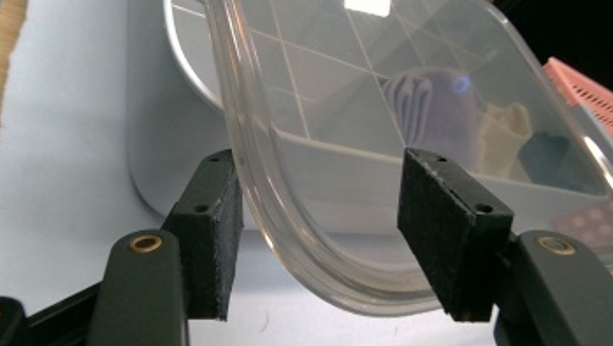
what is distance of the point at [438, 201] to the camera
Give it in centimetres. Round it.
9cm
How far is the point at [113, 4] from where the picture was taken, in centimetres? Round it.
21cm
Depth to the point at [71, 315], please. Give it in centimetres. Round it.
6cm
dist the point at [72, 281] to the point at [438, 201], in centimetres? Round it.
13cm
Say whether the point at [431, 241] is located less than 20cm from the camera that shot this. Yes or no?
yes
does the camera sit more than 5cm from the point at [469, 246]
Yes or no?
yes
